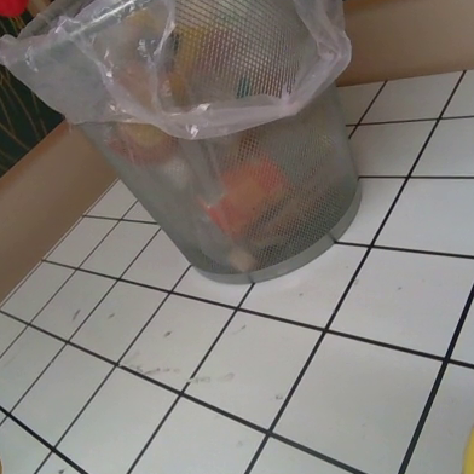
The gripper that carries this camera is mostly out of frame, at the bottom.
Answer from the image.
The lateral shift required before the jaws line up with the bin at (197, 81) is 0.02 metres to the left.
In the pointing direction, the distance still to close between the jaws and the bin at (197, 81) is 0.27 metres.
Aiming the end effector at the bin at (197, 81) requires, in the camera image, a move up.
